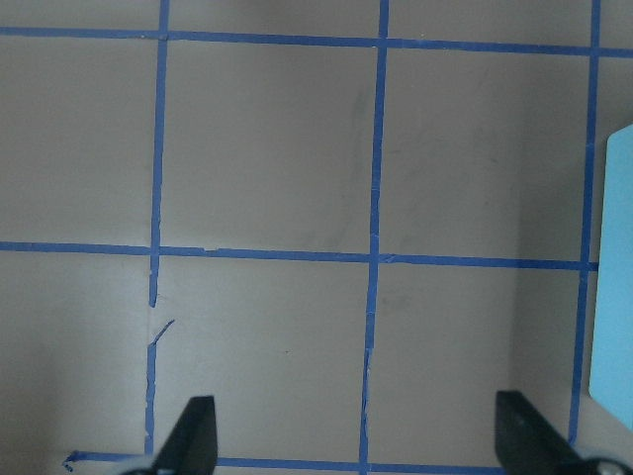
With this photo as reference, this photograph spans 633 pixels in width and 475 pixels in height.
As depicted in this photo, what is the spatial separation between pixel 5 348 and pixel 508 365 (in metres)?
0.574

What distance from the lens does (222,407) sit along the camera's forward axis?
1.710 ft

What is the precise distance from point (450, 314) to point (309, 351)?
6.54 inches

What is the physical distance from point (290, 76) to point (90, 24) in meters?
0.229

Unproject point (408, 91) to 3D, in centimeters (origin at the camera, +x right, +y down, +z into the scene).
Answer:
(9.6, -15.9, 50.9)

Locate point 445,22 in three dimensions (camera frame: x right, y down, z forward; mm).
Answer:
(136, -235, 506)

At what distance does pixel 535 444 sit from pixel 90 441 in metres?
0.548

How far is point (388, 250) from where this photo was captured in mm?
516

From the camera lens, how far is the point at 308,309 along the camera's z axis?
20.38 inches

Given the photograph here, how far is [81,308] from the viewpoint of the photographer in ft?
1.694

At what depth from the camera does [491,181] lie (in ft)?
1.684

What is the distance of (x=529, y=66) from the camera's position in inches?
20.02

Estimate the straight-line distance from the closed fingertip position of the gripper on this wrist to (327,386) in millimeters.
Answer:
379

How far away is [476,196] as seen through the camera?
0.514 metres

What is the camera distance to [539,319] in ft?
1.705

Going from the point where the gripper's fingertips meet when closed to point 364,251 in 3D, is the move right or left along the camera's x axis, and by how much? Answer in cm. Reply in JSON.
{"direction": "right", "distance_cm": 3.6}

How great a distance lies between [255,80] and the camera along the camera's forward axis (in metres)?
0.507

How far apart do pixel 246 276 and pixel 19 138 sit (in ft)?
0.976

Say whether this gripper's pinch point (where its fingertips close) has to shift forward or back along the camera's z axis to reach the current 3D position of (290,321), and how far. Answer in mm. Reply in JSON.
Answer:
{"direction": "forward", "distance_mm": 358}

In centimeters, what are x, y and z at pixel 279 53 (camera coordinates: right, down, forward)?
(-4.8, -20.0, 50.6)

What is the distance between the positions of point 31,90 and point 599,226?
2.153ft

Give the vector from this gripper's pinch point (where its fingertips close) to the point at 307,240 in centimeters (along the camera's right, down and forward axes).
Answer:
(-2.8, -5.3, 35.5)
